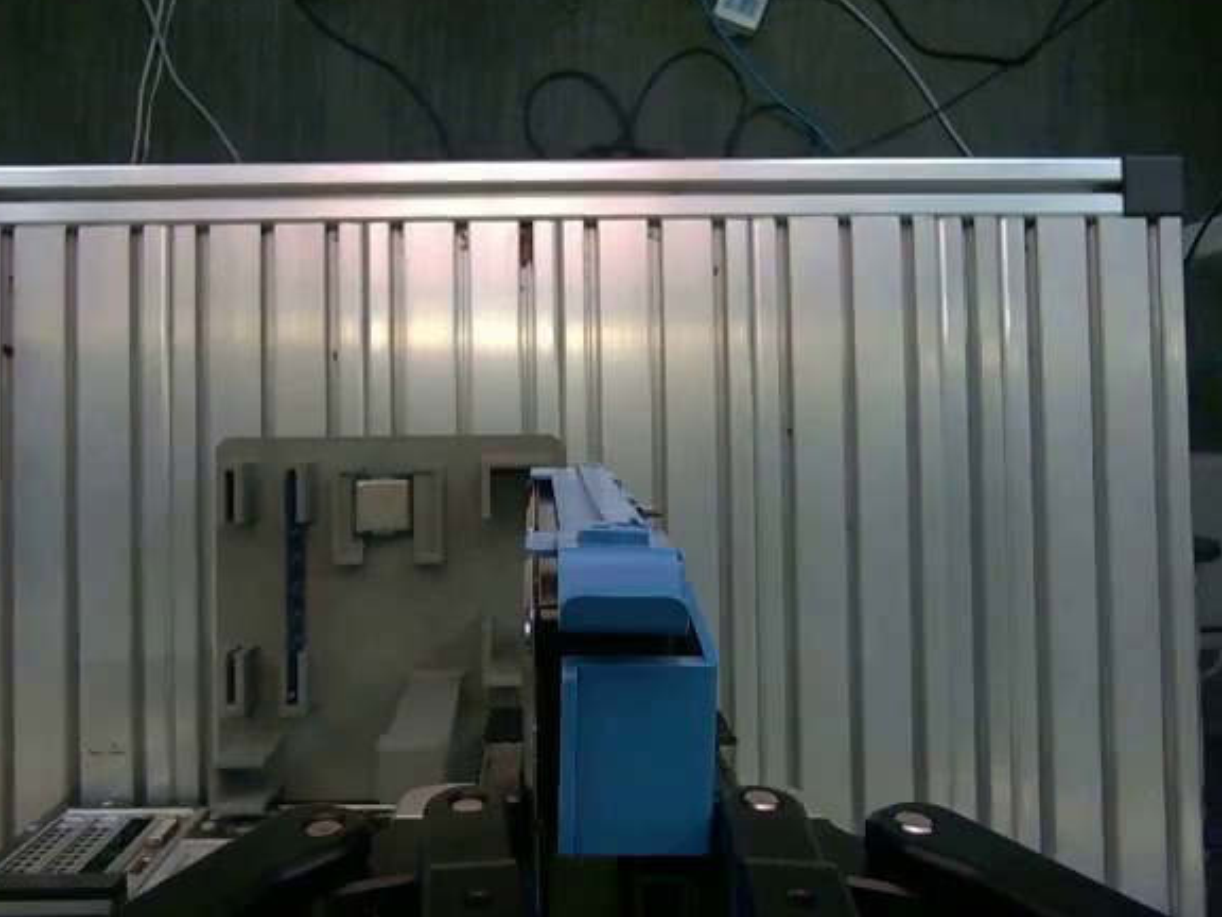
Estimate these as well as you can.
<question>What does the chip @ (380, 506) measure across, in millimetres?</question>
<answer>That'd be about 32 mm.</answer>
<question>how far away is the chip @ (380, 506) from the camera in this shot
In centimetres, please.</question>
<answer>Its depth is about 50 cm.</answer>
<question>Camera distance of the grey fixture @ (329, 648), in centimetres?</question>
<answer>Depth: 50 cm.</answer>
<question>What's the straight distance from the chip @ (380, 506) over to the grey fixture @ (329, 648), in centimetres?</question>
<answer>Just about 9 cm.</answer>
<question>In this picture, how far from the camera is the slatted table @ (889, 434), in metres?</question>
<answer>Roughly 0.52 m from the viewpoint.</answer>
